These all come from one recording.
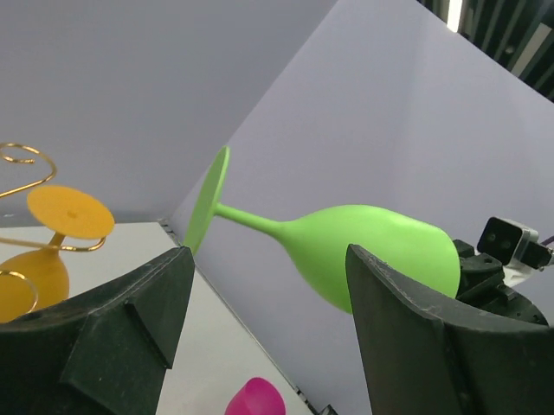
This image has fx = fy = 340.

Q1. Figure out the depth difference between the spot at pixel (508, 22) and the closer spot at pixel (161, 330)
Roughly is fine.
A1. ~104 inches

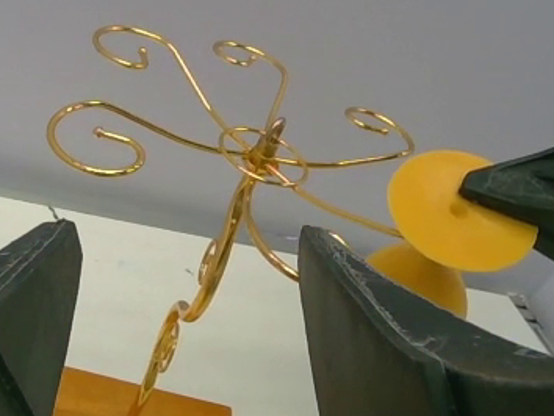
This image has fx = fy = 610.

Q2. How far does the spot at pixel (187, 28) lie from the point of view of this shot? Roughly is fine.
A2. ~26 inches

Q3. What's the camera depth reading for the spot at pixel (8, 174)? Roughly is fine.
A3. ~29 inches

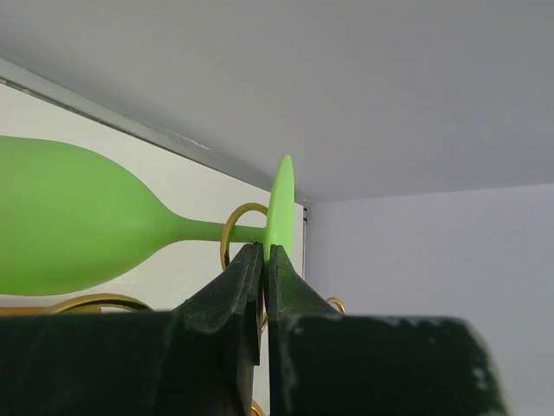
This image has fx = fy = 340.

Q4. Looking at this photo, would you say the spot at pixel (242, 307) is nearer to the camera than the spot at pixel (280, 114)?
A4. yes

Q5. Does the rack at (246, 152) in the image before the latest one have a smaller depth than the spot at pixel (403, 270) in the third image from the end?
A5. no

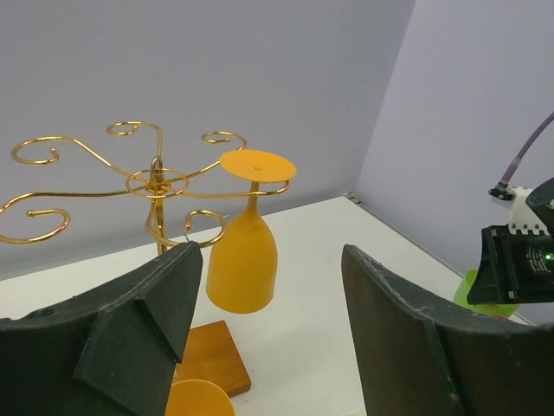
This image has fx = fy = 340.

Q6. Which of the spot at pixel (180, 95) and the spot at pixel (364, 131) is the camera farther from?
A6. the spot at pixel (364, 131)

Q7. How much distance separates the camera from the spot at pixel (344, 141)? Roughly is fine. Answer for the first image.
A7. ~36 inches

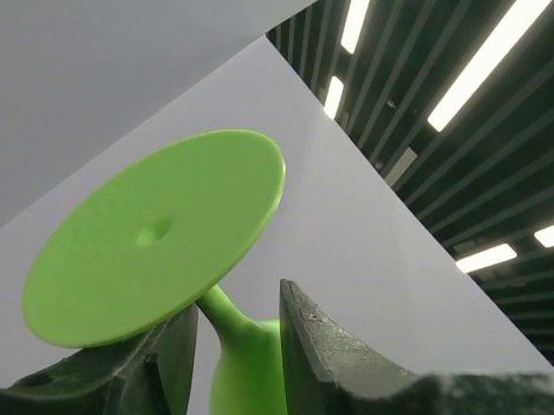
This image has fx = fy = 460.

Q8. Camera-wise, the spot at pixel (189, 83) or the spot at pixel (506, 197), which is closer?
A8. the spot at pixel (189, 83)

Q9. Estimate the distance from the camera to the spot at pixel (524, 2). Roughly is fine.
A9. ~79 inches

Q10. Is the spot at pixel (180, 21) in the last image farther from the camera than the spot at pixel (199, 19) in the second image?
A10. yes

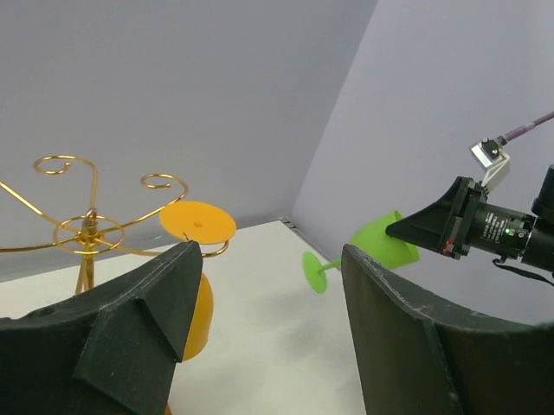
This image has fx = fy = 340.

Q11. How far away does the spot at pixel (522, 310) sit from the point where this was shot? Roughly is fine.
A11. ~28 inches

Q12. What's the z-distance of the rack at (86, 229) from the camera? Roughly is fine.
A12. ~12 inches

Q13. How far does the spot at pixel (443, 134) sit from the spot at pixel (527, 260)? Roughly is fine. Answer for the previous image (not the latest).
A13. ~40 inches

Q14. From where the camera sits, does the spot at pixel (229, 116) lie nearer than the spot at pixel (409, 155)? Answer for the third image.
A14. yes

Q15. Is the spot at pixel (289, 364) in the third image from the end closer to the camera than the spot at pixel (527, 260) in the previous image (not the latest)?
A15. yes

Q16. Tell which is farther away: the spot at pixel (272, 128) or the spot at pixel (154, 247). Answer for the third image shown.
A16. the spot at pixel (272, 128)

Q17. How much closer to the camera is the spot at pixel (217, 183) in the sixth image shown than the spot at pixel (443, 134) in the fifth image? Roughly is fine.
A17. 82 inches

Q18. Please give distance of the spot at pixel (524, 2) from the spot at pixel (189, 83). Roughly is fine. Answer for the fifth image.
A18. ~67 inches

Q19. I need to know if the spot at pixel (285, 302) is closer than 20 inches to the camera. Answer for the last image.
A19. no

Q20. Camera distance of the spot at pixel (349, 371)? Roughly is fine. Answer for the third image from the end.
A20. ~22 inches

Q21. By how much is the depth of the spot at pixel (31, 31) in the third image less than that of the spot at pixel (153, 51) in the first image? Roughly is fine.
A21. 12 inches

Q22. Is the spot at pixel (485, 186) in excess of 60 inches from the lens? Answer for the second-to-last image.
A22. yes

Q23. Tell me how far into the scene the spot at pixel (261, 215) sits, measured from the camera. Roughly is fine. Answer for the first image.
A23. ~39 inches

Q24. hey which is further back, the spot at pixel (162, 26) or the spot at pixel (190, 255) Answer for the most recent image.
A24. the spot at pixel (162, 26)

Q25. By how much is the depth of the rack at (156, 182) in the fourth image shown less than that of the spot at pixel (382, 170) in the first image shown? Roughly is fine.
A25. 22 inches

